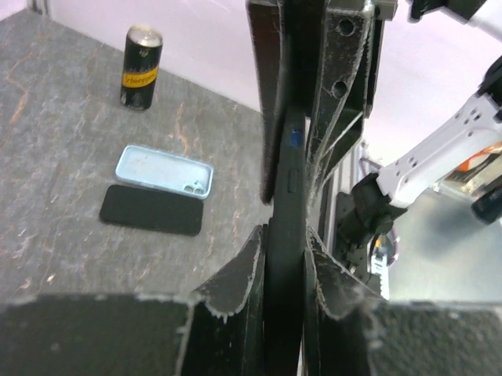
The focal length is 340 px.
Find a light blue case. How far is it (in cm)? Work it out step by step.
Position in the image: (152, 168)
Edge pixels: (119, 160), (211, 183)
Span in pixels = √((211 − 119)² + (183 − 160)²) = 95 px
True span ≈ 15.5 cm
Depth = focal length × true span ÷ span in pixels = 340 × 15.5 ÷ 95 = 55.5 cm
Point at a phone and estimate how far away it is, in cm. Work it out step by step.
Position in the image: (138, 207)
Edge pixels: (103, 202), (202, 217)
Span in pixels = √((202 − 103)² + (217 − 202)²) = 100 px
True span ≈ 14.8 cm
Depth = focal length × true span ÷ span in pixels = 340 × 14.8 ÷ 100 = 50.3 cm
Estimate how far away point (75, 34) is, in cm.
70.6
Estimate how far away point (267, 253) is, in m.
0.121
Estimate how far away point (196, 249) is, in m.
0.523
